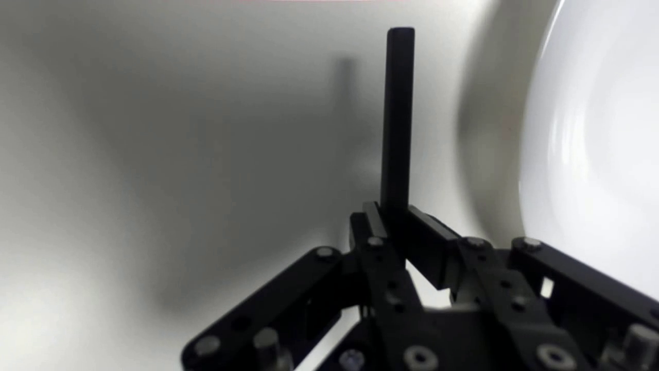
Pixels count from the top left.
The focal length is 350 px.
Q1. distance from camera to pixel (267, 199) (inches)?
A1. 8.2

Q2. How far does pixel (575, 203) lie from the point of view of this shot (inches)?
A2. 7.6

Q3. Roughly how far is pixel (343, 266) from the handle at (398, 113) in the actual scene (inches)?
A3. 2.6

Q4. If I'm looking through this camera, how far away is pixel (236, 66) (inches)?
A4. 7.2

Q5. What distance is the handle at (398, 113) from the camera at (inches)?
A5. 5.6

